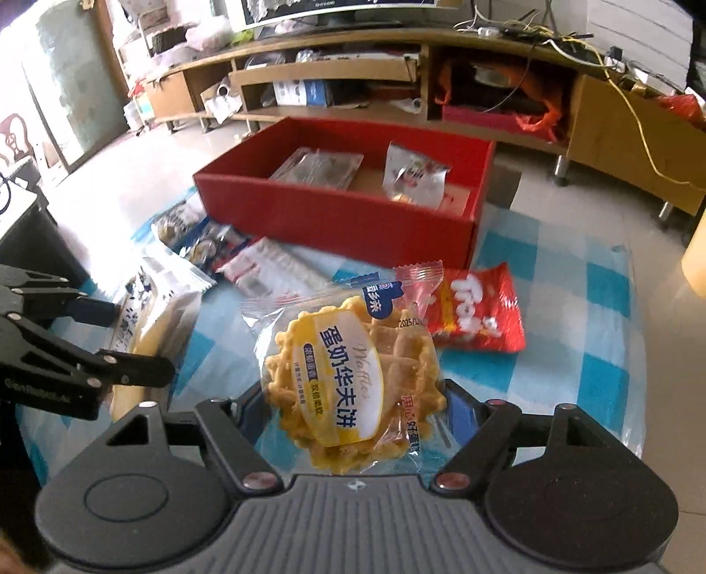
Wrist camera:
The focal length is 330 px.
- Quick one: depth of the spot at x=509, y=113?
- 69.6 centimetres
- Checking: how far is the spot at x=198, y=546 from my camera right now?
- 3.6 centimetres
- Camera-to-spot at x=316, y=188 range?
- 25.6 centimetres
- How far is the spot at x=433, y=388 to the spot at x=257, y=258?
- 22.5 centimetres
